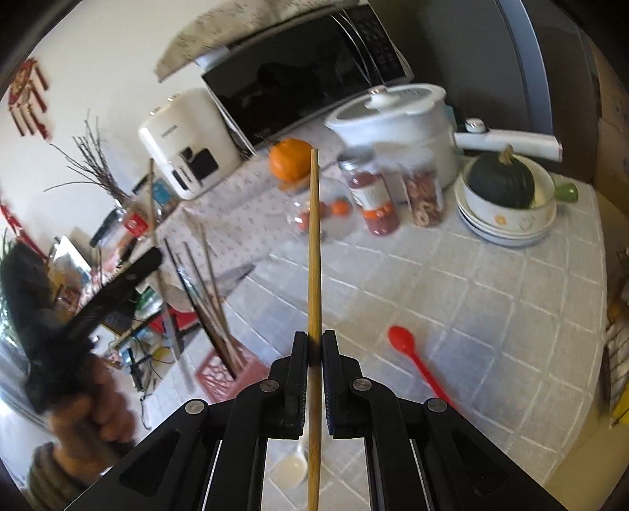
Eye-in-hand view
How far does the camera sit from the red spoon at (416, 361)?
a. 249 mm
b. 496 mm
a. 249 mm
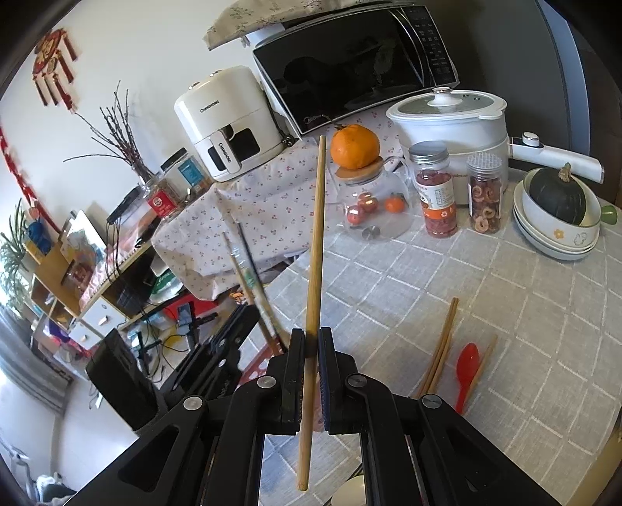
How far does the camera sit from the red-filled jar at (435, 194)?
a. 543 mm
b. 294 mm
b. 294 mm
